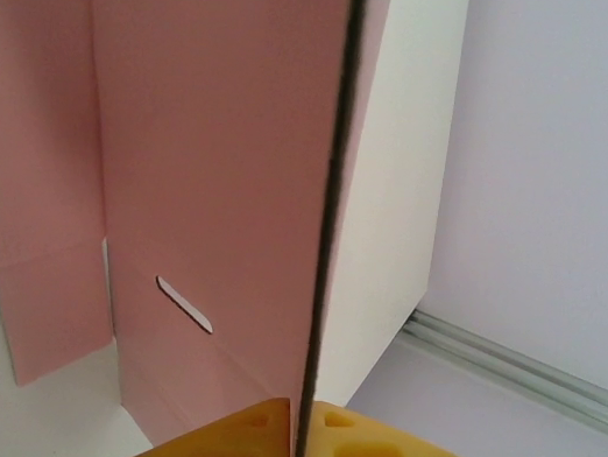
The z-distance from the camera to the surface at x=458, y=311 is 59.6 cm.
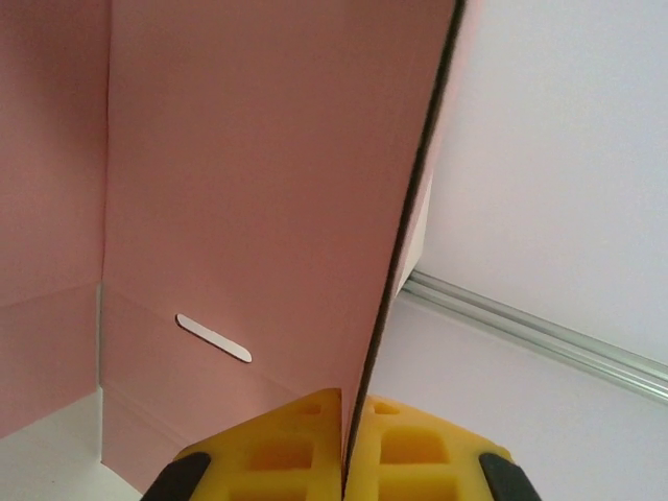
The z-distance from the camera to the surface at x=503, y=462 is 6.1 cm.
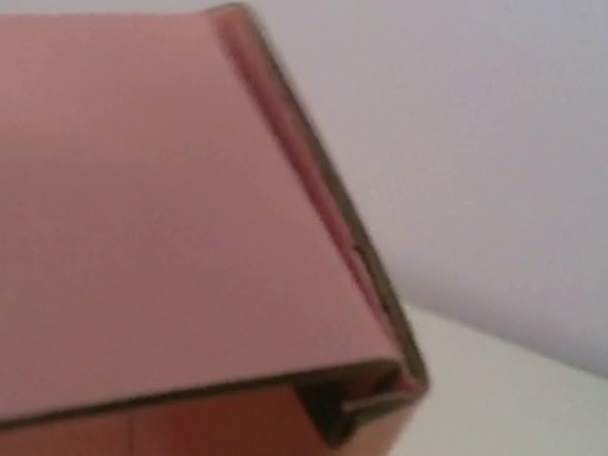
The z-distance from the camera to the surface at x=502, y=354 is 52.5 cm.
